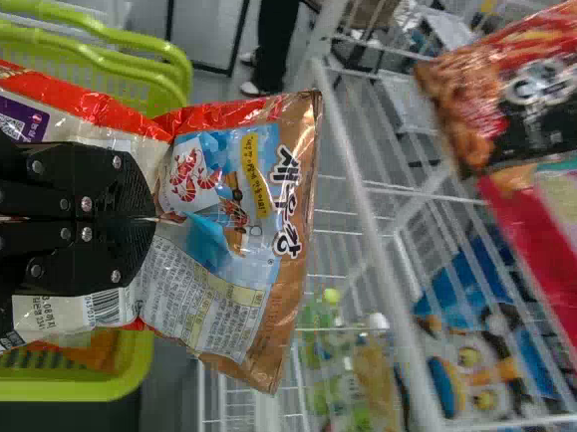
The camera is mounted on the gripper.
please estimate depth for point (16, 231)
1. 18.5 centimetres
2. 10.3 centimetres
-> 2. 10.3 centimetres
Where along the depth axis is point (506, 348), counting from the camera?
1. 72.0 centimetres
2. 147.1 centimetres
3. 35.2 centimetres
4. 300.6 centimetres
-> 3. 35.2 centimetres
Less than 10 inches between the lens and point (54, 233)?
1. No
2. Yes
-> 2. Yes
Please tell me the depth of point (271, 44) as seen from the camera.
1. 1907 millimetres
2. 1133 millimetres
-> 1. 1907 millimetres
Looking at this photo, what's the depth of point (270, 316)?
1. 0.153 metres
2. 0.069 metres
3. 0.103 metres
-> 1. 0.153 metres
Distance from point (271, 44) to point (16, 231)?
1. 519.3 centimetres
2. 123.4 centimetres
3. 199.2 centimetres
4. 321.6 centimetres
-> 3. 199.2 centimetres
